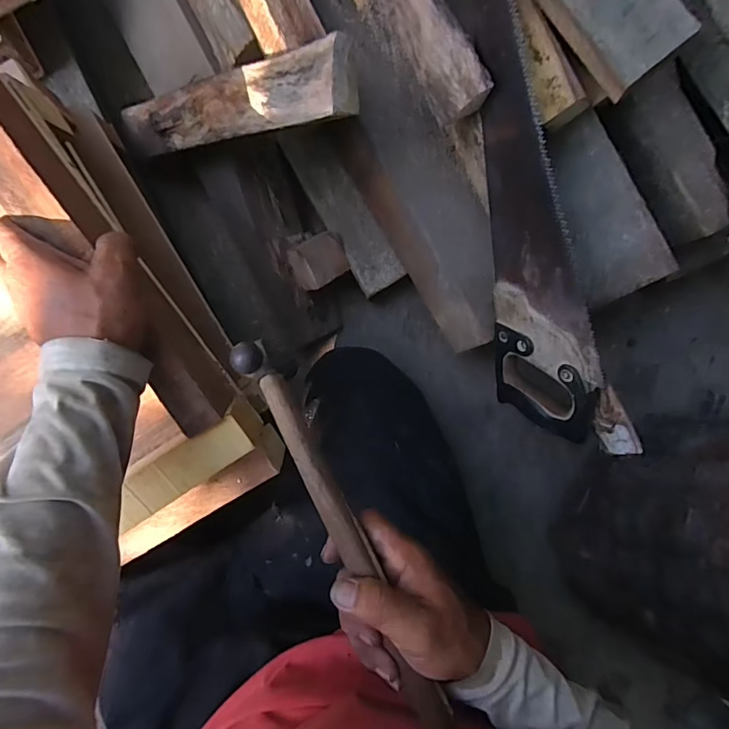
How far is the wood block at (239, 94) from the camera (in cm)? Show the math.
Edge pixels: (122, 119), (352, 71)
Real size ≈ 25.4 cm
Apparent size = sqrt((352 - 122)^2 + (119 - 71)^2) = 235 px
Focal length ≈ 450 px
Depth = focal length * real size / apparent size = 450 * 25.4 / 235 = 48.6 cm
